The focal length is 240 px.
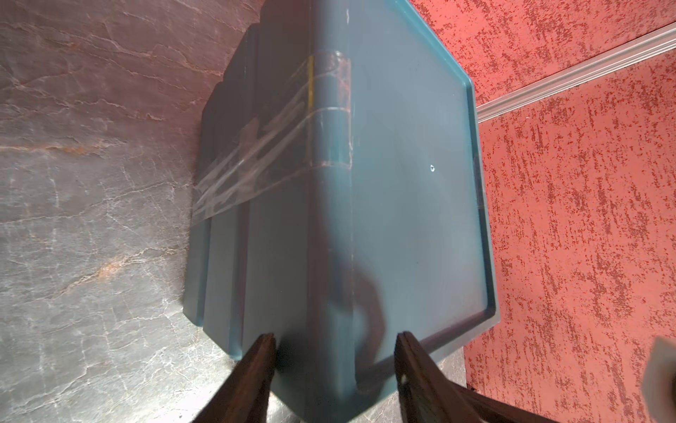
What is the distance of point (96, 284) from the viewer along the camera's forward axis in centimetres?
20.1

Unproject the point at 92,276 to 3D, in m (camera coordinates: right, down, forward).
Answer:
(-0.206, 0.053, 0.200)

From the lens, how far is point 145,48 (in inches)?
9.69

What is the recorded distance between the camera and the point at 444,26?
439 mm

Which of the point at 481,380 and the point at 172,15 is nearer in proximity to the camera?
the point at 172,15

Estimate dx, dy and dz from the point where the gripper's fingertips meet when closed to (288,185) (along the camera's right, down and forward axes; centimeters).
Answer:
(-2.0, -6.0, 0.7)

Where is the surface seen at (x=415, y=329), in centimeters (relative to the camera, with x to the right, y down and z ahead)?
(4.1, 5.8, 12.3)

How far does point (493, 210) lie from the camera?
0.672m

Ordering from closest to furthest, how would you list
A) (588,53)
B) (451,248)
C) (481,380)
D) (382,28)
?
(382,28), (451,248), (588,53), (481,380)

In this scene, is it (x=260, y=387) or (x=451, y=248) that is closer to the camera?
(x=260, y=387)

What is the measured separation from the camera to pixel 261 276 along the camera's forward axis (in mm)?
110

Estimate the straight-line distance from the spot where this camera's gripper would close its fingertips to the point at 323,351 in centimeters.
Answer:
1.9

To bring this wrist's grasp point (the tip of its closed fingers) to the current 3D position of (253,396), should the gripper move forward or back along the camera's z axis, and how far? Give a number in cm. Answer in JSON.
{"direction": "back", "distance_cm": 2.5}

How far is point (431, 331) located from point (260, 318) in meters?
0.093

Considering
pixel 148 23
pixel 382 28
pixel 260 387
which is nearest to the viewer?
pixel 260 387

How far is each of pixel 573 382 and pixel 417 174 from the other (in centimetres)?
72.4

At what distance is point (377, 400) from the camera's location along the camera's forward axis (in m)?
0.088

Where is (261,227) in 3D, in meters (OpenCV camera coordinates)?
(-0.037, 0.008, 0.117)

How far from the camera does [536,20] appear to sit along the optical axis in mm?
432

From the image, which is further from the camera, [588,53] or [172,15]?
[588,53]

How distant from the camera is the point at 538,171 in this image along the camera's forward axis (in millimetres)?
604

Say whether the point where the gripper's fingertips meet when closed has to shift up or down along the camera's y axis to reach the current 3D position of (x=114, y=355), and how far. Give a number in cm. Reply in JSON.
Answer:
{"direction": "down", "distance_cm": 6.6}

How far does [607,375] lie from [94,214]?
885mm

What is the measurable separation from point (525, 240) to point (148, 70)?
31.71 inches

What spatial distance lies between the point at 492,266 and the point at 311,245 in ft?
0.581

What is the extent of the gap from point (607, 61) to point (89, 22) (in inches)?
34.71

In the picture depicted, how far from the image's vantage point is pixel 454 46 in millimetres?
482
